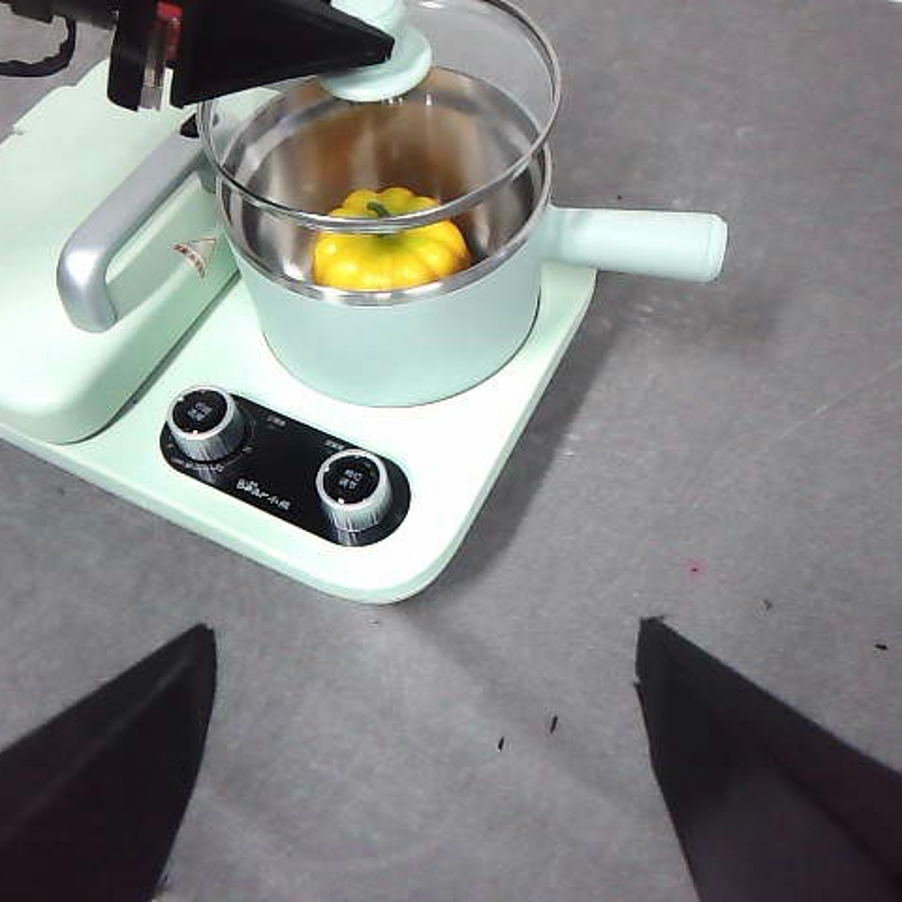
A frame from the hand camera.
Input: If the stubby mint-green handle at column 639, row 243 shifted slightly left in the frame, would the horizontal distance between the stubby mint-green handle at column 639, row 243 and the lid at column 292, row 145 shrink?
[a] no [b] yes
Output: [b]
Input: If you scanned the image starting at its right edge, which would you reach last, the lid at column 292, row 145 or the stubby mint-green handle at column 639, row 243?
[a] the stubby mint-green handle [b] the lid
Output: [b]
